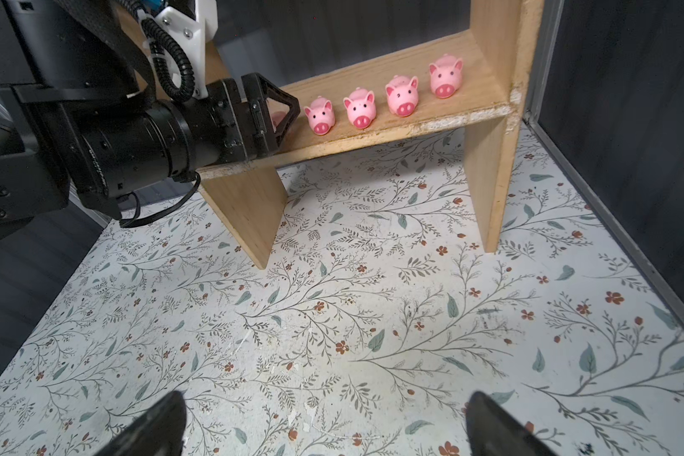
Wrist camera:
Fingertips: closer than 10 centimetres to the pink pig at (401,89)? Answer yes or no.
no
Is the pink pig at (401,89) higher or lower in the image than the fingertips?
higher
